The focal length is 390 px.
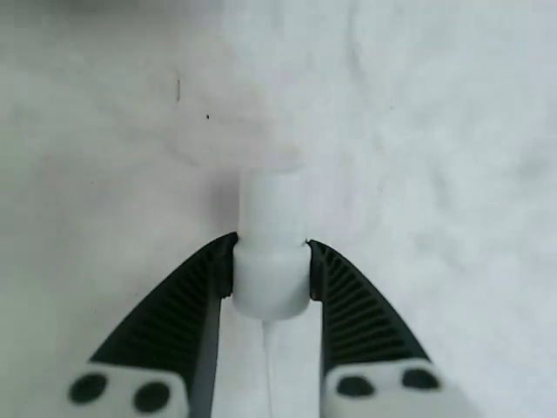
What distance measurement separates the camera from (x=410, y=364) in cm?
8.1

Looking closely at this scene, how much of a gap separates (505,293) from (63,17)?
17.9cm

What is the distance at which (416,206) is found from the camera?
0.14m

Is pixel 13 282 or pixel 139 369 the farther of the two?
pixel 13 282

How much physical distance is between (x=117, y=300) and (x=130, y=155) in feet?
0.19

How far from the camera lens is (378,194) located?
5.38 inches

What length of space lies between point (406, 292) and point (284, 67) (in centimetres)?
9.1

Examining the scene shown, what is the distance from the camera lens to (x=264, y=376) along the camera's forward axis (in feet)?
0.54

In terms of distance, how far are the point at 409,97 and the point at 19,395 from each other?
20.0cm

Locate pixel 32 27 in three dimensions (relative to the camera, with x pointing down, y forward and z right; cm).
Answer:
(-5.9, 12.7, -8.2)

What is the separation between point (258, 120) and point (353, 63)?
0.04 metres

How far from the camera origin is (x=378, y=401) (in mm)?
72

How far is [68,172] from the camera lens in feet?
0.46

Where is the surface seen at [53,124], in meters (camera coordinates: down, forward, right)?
(-0.029, 0.136, -0.080)

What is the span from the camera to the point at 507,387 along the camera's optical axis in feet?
0.52

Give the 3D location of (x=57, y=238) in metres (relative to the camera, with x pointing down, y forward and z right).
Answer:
(0.011, 0.148, -0.086)

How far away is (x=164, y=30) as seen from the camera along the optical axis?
125 millimetres

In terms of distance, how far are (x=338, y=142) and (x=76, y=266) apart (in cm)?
11.0

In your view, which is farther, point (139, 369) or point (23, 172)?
point (23, 172)

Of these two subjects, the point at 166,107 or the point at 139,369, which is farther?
the point at 166,107

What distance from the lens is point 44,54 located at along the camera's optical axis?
5.09 inches
